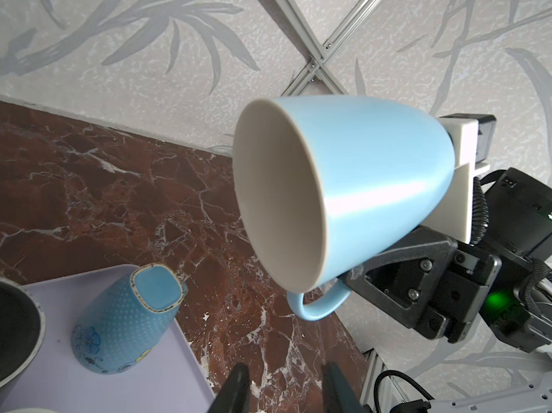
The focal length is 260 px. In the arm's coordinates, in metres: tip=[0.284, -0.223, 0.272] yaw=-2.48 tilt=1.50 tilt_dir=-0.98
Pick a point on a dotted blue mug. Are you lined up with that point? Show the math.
Dotted blue mug: pixel (121, 326)
Where the gripper would land if lowered vertically: below the image
Gap right in the image ≈ -0.035 m
Gap up in the image ≈ 0.107 m
Image right, in the arm's axes = (cos(yaw), sin(yaw)) = (cos(-2.48), sin(-2.48)) = (-0.789, -0.614)
Image up, in the arm's axes = (-sin(yaw), cos(yaw)) = (0.614, -0.789)
Move = gap right × image right + gap up × image up = -0.035 × (-0.789, -0.614) + 0.107 × (0.614, -0.789) = (0.093, -0.063) m
New position = tip + move = (0.284, -0.223) + (0.093, -0.063) = (0.377, -0.286) m
Length of the move = √(0.093² + (-0.063)²) = 0.112 m
Lined up (within 0.02 m)? 0.112 ≥ 0.02, so no
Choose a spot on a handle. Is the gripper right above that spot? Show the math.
Handle: pixel (314, 311)
Where the gripper would land if lowered vertically: below the image
Gap right in the image ≈ 0.034 m
Gap up in the image ≈ 0.055 m
Image right, in the arm's axes = (cos(yaw), sin(yaw)) = (cos(-2.48), sin(-2.48)) = (-0.789, -0.614)
Image up, in the arm's axes = (-sin(yaw), cos(yaw)) = (0.614, -0.789)
Move = gap right × image right + gap up × image up = 0.034 × (-0.789, -0.614) + 0.055 × (0.614, -0.789) = (0.007, -0.064) m
New position = tip + move = (0.284, -0.223) + (0.007, -0.064) = (0.291, -0.287) m
Length of the move = √(0.007² + (-0.064)²) = 0.064 m
Lined up (within 0.02 m)? 0.064 ≥ 0.02, so no
